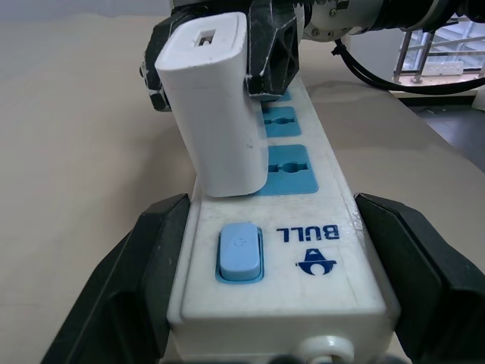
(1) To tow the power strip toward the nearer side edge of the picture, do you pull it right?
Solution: Yes
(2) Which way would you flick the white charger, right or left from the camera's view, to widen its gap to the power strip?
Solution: Left
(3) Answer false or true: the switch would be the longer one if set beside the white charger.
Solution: False
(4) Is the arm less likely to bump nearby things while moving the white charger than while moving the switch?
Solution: No
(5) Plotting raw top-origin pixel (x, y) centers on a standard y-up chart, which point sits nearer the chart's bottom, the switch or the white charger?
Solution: The white charger
